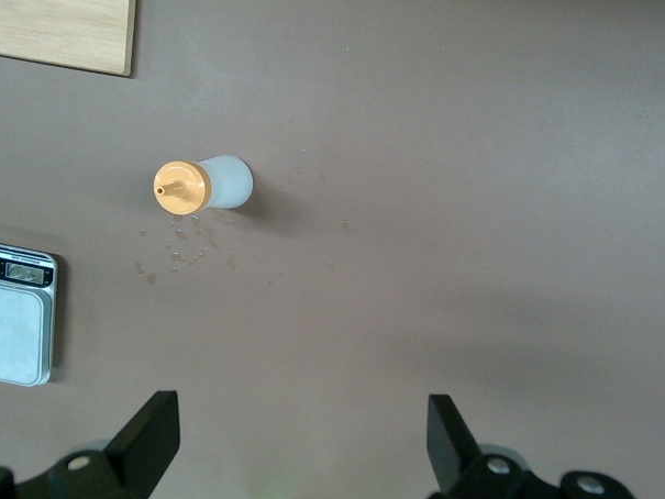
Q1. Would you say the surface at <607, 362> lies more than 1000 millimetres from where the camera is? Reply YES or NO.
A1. NO

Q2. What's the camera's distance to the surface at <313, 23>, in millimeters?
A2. about 531 millimetres

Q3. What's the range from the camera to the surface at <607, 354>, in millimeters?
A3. about 584 millimetres

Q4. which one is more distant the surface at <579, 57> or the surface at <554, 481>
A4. the surface at <554, 481>

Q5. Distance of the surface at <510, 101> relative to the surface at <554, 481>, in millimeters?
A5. about 555 millimetres

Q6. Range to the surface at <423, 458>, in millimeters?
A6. about 634 millimetres

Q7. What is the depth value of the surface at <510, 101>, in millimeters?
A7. about 532 millimetres

